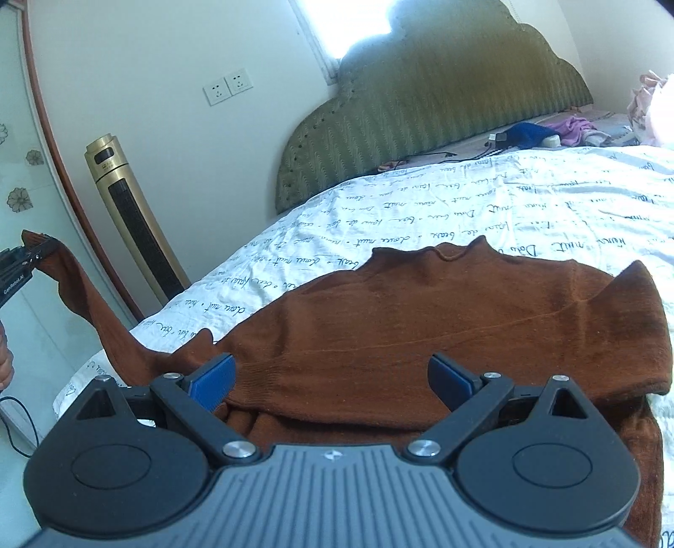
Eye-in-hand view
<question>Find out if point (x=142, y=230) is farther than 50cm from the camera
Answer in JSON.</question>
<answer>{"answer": true}</answer>
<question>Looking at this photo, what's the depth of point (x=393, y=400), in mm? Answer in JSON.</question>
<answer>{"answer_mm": 219}</answer>
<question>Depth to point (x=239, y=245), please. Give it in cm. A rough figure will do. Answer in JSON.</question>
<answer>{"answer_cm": 120}</answer>
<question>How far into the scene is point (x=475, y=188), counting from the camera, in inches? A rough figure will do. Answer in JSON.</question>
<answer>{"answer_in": 21}</answer>
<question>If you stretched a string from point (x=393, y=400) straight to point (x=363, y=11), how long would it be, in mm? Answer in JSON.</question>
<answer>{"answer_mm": 1479}</answer>
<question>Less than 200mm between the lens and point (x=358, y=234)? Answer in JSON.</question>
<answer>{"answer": false}</answer>
